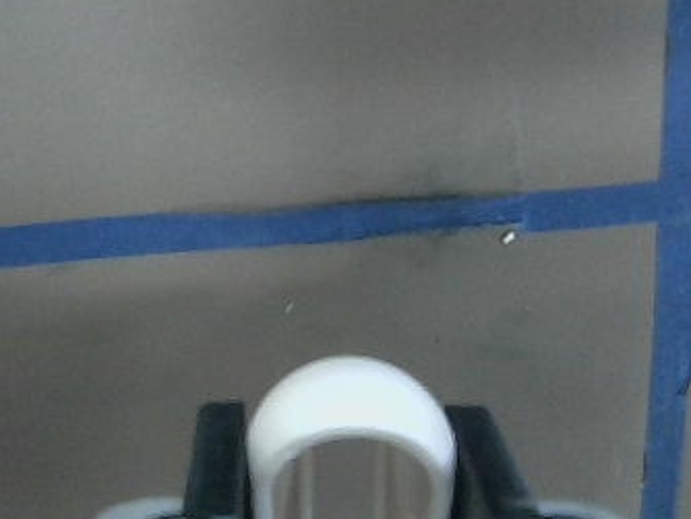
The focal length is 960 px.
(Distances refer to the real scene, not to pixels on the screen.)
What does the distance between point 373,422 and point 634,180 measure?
11.1 cm

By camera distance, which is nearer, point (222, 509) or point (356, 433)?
point (222, 509)

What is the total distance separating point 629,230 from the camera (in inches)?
8.84

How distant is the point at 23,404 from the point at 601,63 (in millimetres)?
152

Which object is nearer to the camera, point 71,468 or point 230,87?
point 230,87

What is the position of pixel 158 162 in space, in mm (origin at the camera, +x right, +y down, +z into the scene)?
(-41, -21, 207)

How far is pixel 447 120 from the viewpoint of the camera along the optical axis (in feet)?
0.693

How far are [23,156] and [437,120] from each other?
0.297 feet

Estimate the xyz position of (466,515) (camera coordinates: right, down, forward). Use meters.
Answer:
(0.017, 0.035, 0.135)

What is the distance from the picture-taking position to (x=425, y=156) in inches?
8.39

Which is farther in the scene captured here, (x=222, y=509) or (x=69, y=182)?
(x=69, y=182)

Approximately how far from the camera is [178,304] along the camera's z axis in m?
0.218

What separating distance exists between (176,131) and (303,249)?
39 mm

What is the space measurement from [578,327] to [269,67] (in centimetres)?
9.6

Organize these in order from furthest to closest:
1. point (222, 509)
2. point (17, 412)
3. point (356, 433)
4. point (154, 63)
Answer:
point (17, 412) → point (154, 63) → point (356, 433) → point (222, 509)

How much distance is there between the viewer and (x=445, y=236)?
220 millimetres

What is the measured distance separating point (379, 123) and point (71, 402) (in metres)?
0.097

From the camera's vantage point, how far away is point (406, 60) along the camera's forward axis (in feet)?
0.675

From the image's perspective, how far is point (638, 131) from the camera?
217 millimetres

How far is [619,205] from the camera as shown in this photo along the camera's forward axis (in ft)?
0.729

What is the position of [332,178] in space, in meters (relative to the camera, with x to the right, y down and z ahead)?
(-0.003, -0.018, 0.212)

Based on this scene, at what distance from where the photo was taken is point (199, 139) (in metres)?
0.206

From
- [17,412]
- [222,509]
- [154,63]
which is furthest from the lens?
[17,412]
